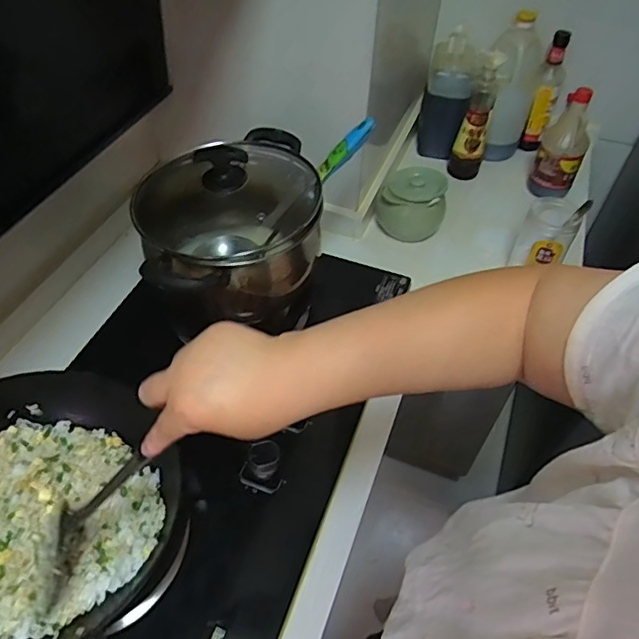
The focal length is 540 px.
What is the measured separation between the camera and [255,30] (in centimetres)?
88.4

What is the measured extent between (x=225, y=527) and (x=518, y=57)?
0.942m

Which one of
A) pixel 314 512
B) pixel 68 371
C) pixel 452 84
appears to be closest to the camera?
pixel 68 371

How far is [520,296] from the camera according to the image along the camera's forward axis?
385mm

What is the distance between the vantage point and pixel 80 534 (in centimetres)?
55.1

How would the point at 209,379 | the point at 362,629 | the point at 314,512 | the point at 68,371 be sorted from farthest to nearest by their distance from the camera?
the point at 362,629
the point at 314,512
the point at 68,371
the point at 209,379

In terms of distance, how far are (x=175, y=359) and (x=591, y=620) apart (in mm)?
286

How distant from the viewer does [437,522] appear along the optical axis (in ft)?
4.881

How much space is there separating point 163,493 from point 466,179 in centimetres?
89.1

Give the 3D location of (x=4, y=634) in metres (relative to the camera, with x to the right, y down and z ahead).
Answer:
(-0.290, 0.289, 0.499)

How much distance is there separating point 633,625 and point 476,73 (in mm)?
996

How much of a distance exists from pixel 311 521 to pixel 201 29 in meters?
0.796

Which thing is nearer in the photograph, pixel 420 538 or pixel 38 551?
pixel 38 551

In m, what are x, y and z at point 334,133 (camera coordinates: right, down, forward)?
(0.030, -0.359, 1.051)

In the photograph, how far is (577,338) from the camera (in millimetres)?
332

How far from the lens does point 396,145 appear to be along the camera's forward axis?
4.072ft

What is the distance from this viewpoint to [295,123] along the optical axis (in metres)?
1.040

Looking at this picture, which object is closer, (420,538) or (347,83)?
(347,83)

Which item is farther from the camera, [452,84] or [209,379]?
[452,84]

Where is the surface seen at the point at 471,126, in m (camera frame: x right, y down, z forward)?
(0.294, -0.372, 1.051)

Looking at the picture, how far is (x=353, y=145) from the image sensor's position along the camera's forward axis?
0.704 m

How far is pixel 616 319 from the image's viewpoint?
12.38 inches

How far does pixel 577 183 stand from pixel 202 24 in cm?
73.9
